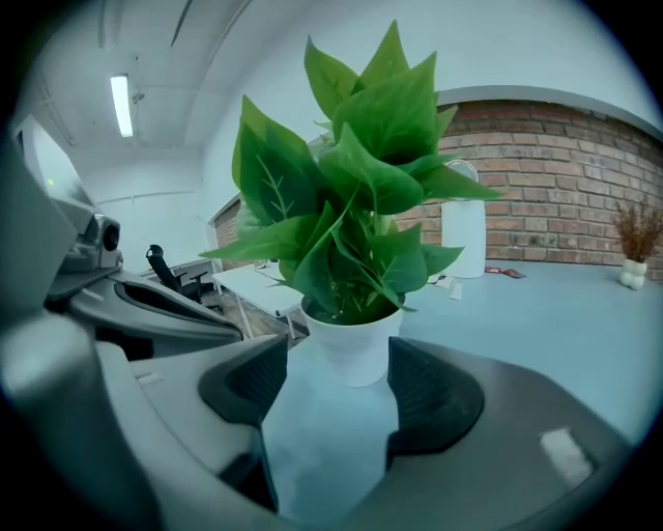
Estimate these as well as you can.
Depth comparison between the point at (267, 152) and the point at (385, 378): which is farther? the point at (385, 378)
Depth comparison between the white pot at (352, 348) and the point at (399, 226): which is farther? the point at (399, 226)
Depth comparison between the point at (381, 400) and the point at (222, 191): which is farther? the point at (222, 191)
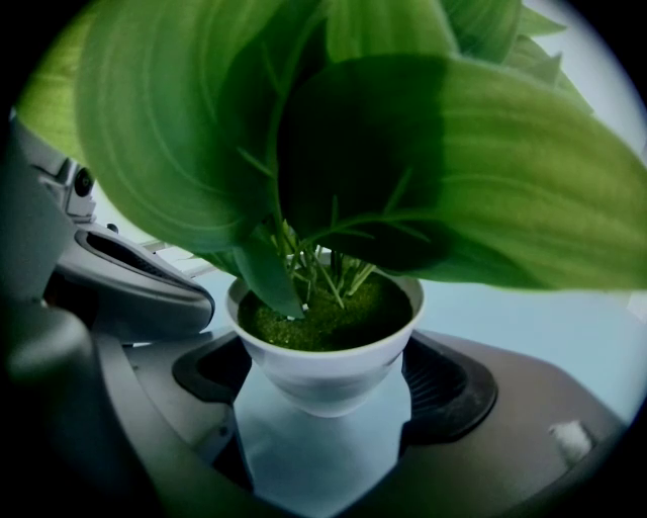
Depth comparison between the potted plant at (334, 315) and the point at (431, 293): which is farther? the point at (431, 293)
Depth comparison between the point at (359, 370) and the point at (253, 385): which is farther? the point at (253, 385)
